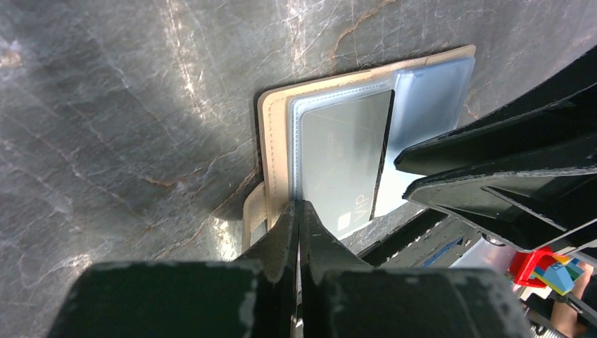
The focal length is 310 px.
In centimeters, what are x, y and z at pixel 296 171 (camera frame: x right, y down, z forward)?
(-0.3, 0.0, 14.3)

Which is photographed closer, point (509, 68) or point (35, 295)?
point (35, 295)

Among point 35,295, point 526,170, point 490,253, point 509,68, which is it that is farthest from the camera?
point 490,253

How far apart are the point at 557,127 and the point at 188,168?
0.17 meters

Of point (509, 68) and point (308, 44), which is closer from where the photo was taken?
point (308, 44)

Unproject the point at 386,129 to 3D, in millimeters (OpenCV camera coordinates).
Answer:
(46, -23, 170)

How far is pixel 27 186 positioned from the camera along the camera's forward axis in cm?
8.5

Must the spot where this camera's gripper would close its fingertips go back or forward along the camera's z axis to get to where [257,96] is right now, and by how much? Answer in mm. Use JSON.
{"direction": "back", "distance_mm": 33}

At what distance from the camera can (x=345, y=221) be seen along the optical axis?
0.615ft

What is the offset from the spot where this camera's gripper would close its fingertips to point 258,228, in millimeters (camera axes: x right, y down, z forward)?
(-20, 10, 1)

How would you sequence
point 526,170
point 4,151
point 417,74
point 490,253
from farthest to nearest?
point 490,253 > point 417,74 > point 526,170 > point 4,151

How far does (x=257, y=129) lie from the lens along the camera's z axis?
4.85 inches

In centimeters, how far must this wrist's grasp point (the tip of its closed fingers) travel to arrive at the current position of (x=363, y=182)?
4.9

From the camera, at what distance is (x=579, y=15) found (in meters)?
0.29

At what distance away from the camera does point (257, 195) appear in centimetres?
13.9

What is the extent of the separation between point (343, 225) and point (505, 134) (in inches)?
3.94

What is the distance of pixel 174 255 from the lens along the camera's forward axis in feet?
0.41

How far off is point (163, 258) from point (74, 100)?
6.9 centimetres

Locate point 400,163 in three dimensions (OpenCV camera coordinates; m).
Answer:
(0.053, -0.004, 0.168)

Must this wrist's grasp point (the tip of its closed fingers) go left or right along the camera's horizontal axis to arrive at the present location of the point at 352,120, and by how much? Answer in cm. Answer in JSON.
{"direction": "right", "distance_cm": 2.6}

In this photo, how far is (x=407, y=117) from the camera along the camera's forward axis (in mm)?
176

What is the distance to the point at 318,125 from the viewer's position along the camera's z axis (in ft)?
0.45

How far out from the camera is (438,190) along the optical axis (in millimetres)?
150

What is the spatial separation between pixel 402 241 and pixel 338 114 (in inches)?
7.03

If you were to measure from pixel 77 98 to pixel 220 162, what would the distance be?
0.05m

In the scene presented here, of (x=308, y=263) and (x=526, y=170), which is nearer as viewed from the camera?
(x=308, y=263)

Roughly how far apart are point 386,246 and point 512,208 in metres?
0.12
